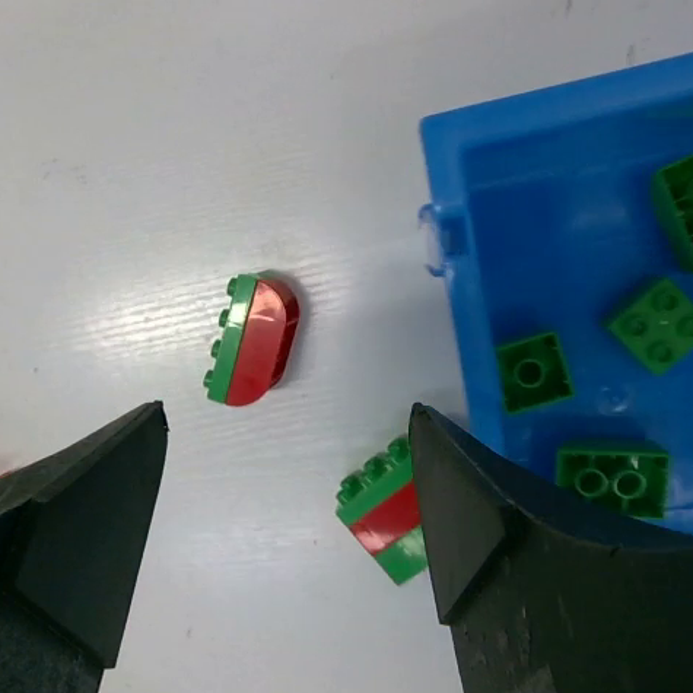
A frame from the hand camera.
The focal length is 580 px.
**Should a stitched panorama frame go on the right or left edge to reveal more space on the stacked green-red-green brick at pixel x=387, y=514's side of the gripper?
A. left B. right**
B

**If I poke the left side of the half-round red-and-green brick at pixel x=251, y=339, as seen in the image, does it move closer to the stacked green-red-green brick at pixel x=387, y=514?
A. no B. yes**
B

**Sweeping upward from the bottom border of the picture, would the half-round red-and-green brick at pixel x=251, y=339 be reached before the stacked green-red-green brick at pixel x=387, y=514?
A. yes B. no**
B

